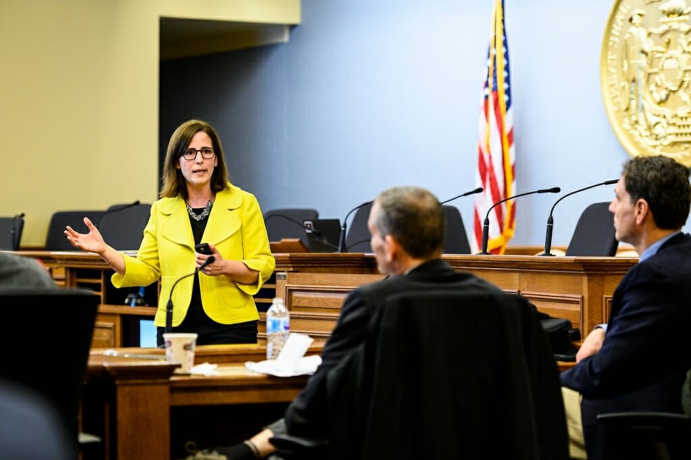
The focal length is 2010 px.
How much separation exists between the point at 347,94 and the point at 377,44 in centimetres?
72

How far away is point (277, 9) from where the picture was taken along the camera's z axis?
1914 centimetres

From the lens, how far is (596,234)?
10.8 meters

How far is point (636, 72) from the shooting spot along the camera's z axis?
44.6ft

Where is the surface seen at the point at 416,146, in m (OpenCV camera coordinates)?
(0.60, -0.71, 17.02)

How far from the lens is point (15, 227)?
14539mm

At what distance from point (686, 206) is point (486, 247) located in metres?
4.71

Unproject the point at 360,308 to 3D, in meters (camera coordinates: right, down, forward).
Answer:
(0.03, 0.17, 4.37)

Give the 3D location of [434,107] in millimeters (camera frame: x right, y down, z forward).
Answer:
(741, -1021, 16719)

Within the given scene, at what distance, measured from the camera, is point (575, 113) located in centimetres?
1461

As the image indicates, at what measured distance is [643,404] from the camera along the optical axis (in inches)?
205

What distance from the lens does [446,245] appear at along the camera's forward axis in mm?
11976

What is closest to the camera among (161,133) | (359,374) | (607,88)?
(359,374)

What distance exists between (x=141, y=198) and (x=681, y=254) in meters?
13.7

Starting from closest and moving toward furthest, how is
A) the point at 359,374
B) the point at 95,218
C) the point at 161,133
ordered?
1. the point at 359,374
2. the point at 95,218
3. the point at 161,133

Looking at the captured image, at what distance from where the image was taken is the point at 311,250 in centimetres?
1149

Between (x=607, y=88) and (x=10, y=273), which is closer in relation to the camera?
(x=10, y=273)

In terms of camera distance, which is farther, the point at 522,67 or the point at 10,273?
the point at 522,67

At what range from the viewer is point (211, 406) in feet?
18.8

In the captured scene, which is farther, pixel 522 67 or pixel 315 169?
pixel 315 169

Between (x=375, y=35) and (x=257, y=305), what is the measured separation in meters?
7.41

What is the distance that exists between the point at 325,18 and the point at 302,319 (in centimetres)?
942

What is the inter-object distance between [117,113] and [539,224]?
17.0ft
